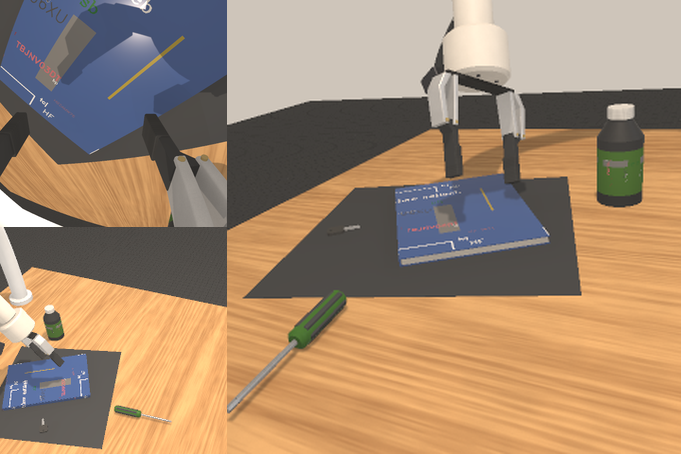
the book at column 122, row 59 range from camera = 15.0 cm.
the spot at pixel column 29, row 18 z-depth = 14.6 cm.
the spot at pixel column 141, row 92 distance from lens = 16.5 cm.
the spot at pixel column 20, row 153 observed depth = 37.2 cm.
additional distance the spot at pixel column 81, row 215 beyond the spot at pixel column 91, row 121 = 32.8 cm.
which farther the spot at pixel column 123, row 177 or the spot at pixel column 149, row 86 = The spot at pixel column 123, row 177.
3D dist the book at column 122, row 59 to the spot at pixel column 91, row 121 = 8.7 cm.
